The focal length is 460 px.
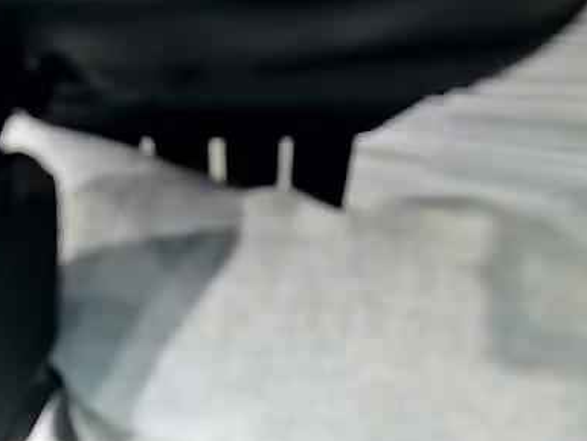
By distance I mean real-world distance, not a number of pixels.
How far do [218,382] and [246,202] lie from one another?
3.7cm

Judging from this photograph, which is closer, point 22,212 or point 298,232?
point 22,212

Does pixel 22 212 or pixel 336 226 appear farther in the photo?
pixel 336 226

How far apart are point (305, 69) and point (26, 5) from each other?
0.04 meters

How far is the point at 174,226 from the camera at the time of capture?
0.10 m

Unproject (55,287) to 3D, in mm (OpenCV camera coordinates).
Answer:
(-44, 13, 82)

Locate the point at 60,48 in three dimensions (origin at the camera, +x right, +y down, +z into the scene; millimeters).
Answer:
(-31, -23, 59)

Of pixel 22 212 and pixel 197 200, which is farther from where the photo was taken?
pixel 197 200

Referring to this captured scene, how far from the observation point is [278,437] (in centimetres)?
8.4

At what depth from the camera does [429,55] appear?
67 mm

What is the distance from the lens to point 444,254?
9.4 centimetres

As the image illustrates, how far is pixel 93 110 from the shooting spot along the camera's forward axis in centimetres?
8.3

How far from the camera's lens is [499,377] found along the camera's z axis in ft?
0.28

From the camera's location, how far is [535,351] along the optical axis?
0.09 m

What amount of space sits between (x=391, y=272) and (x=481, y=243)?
1.8 centimetres

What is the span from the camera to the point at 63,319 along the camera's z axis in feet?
0.30

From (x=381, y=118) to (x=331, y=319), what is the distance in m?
0.04

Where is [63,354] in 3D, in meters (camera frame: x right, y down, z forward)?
(-0.048, 0.028, 0.091)

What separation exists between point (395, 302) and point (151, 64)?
0.203 feet

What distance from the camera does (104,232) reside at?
96 millimetres

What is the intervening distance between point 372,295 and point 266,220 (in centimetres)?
2.6
